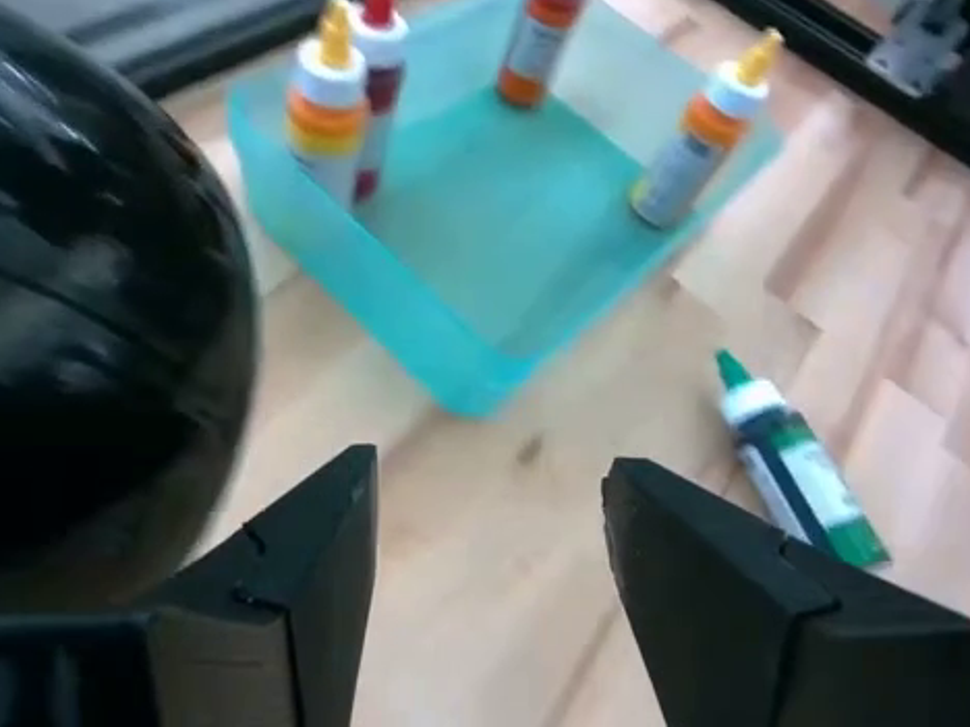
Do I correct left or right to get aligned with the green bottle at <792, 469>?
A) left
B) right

B) right

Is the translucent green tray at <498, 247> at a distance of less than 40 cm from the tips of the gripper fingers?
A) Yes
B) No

A) Yes

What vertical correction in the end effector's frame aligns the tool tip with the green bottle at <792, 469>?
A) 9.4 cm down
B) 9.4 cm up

A) 9.4 cm down

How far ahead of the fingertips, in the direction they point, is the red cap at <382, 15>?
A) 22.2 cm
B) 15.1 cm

A) 22.2 cm

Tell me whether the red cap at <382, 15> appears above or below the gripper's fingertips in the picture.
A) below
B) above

B) above

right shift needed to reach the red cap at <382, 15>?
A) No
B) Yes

A) No

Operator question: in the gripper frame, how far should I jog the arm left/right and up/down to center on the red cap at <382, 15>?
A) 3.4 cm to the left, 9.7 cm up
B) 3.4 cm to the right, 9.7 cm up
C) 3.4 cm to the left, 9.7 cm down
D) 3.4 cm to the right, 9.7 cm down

A) 3.4 cm to the left, 9.7 cm up

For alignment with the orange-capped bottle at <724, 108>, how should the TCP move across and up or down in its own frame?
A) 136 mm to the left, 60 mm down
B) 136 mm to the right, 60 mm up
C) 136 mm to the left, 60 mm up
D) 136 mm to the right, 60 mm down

B) 136 mm to the right, 60 mm up

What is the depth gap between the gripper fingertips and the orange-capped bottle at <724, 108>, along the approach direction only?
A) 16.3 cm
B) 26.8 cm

B) 26.8 cm

